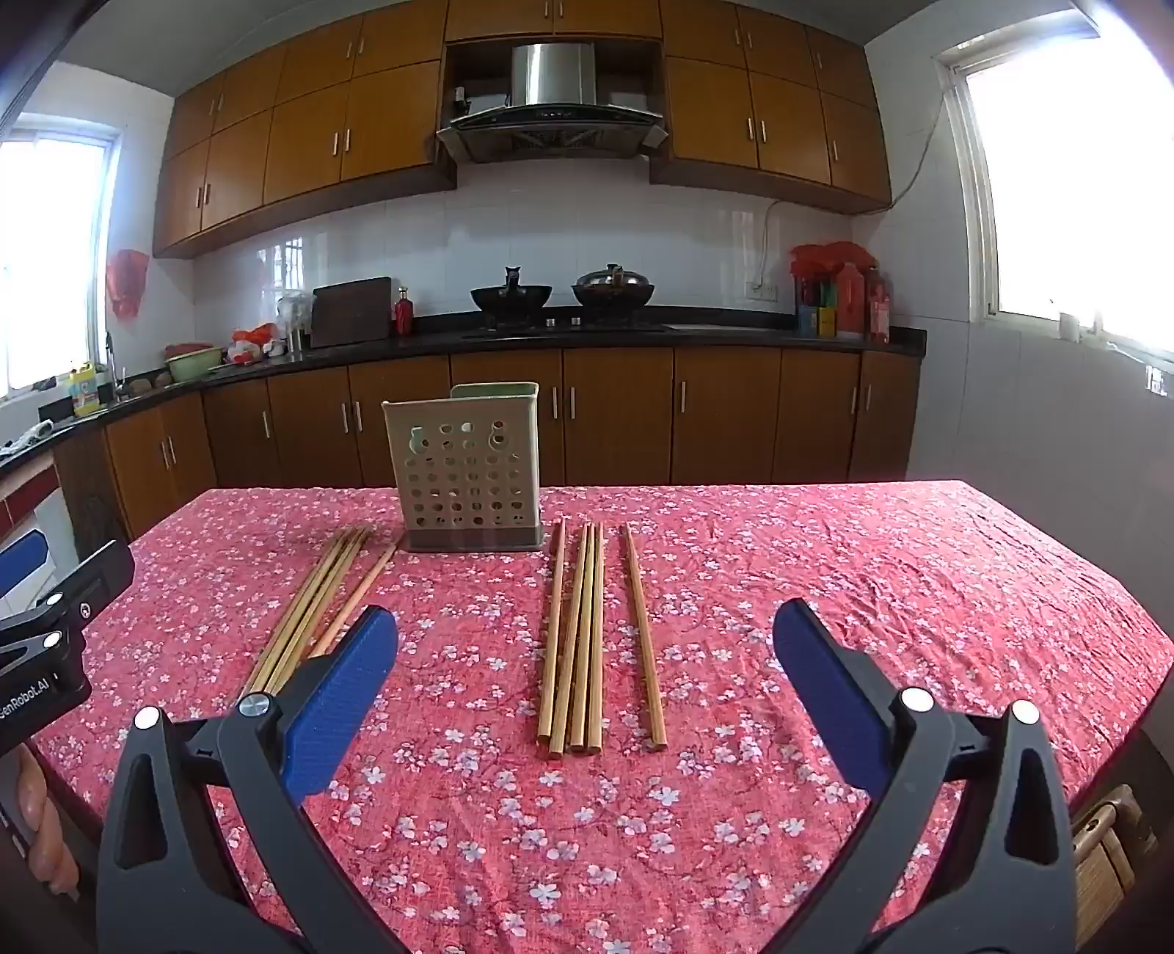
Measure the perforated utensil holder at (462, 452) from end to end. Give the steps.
True size ≈ 15.6 cm
Endpoints: (460, 385), (465, 551)
Size in pixels = sqrt((465 - 460)^2 + (551 - 385)^2) = 166 px
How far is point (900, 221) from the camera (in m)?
1.481
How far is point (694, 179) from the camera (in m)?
1.658
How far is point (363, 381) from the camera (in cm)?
143.1
